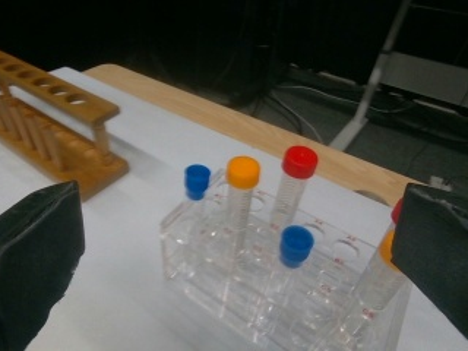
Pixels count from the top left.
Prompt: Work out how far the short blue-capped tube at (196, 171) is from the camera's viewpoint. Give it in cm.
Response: 19.9

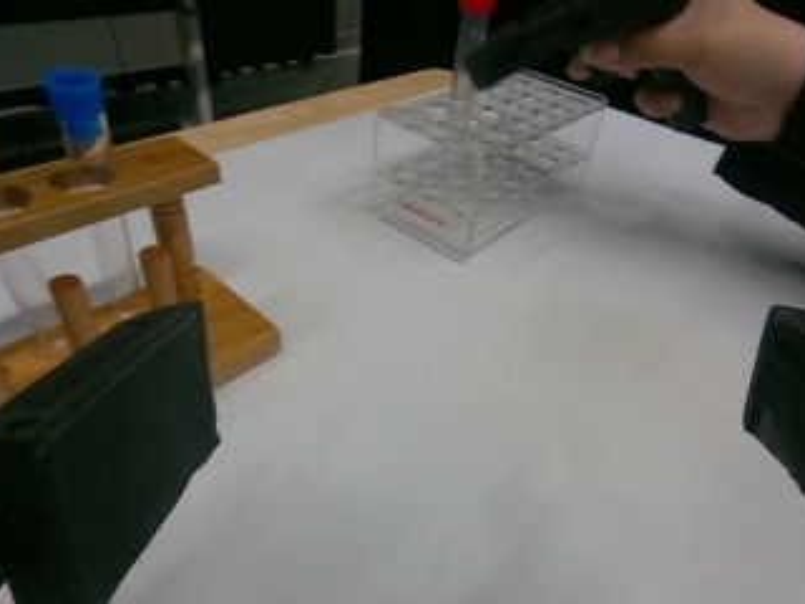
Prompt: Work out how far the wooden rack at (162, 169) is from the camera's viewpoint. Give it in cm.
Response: 21.4

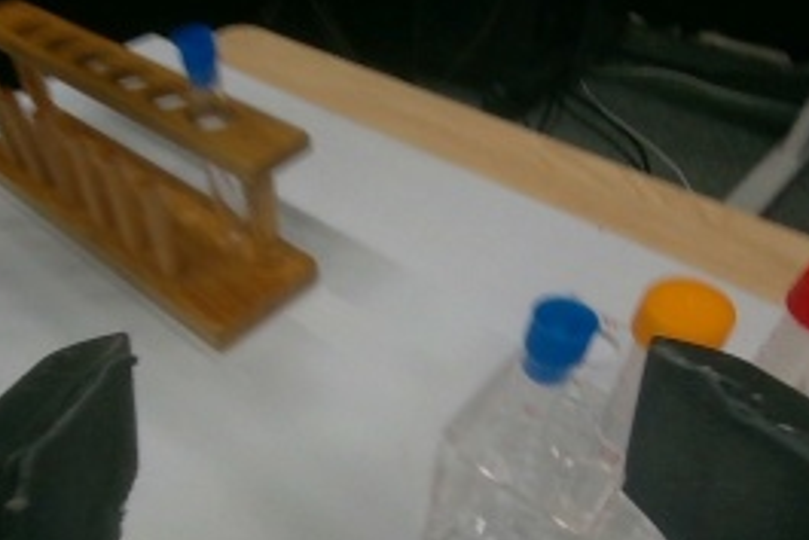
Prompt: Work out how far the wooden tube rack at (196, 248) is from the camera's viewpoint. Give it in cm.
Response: 34.2

